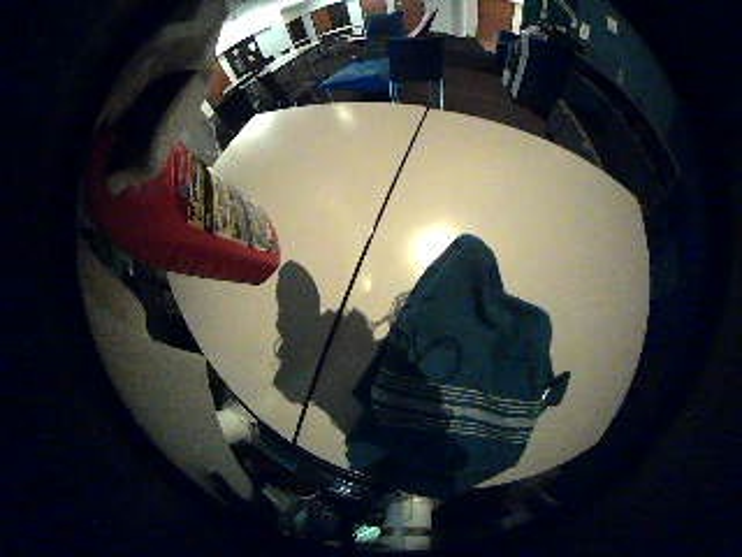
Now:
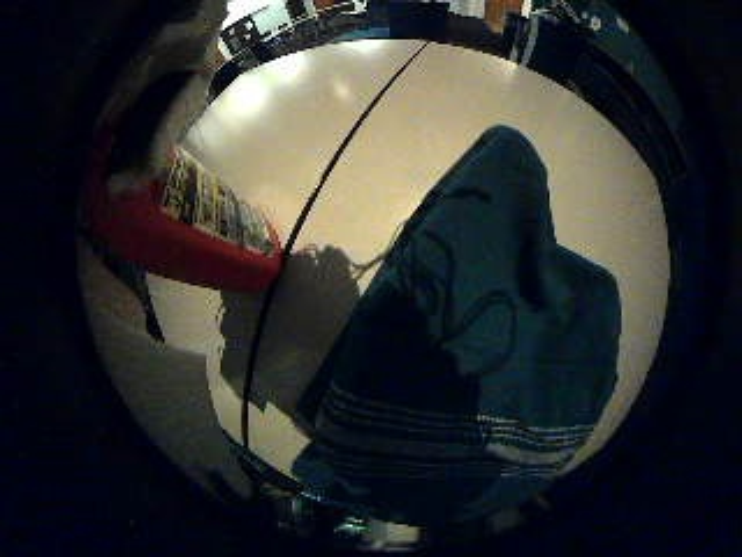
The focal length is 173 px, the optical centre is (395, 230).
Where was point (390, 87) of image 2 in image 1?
[400, 174]
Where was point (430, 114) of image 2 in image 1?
[428, 204]
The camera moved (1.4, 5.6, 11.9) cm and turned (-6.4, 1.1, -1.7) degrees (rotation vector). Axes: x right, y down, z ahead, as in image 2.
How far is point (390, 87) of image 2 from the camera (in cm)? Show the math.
Match in image 1: (400, 174)
Lens distortion: too large to triangulate
Depth ≈ 20.0 cm
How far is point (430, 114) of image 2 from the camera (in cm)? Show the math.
Match in image 1: (428, 204)
Lens distortion: too large to triangulate
Depth ≈ 17.6 cm
